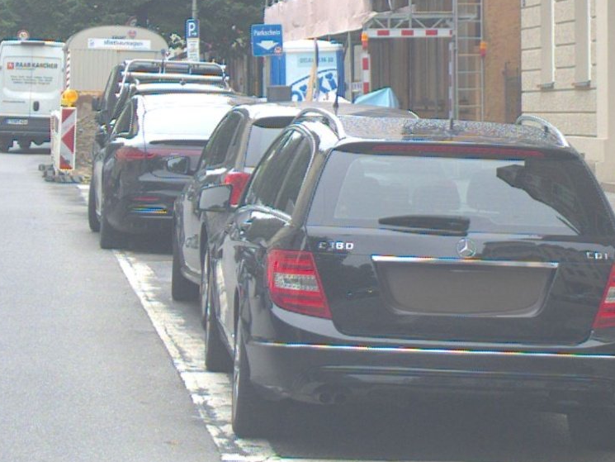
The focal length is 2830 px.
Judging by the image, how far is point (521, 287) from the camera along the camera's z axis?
11.7m

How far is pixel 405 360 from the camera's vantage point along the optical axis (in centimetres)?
1161

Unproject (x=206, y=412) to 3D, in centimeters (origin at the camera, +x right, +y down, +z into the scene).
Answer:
(-49, 87, 1375)

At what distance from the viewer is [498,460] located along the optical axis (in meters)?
12.5

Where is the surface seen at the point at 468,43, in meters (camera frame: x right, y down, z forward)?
(3.06, -3.53, 53.81)

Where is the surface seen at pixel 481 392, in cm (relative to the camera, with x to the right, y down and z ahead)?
(71, 65, 1167)

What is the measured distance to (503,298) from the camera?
38.5ft

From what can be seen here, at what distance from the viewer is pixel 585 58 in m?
41.1

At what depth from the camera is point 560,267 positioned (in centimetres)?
1180

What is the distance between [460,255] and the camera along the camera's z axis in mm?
11579

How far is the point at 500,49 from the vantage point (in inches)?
1875

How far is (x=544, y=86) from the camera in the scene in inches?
1864
